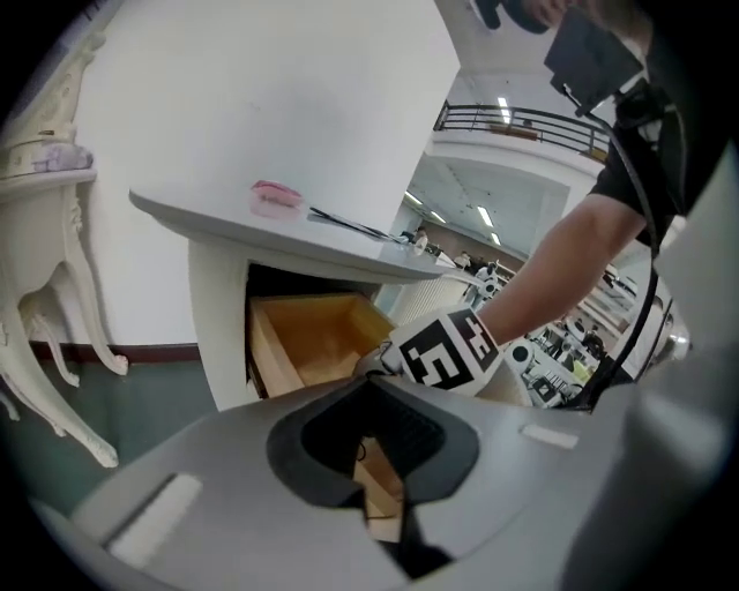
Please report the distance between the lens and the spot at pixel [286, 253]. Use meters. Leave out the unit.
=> 0.09
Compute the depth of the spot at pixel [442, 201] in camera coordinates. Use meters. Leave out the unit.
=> 4.27
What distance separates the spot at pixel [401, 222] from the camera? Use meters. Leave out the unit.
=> 4.95
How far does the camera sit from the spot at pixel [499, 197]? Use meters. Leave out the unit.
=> 2.90
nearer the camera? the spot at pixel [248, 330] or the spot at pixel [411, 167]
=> spot at pixel [248, 330]
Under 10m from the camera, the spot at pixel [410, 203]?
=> Yep.
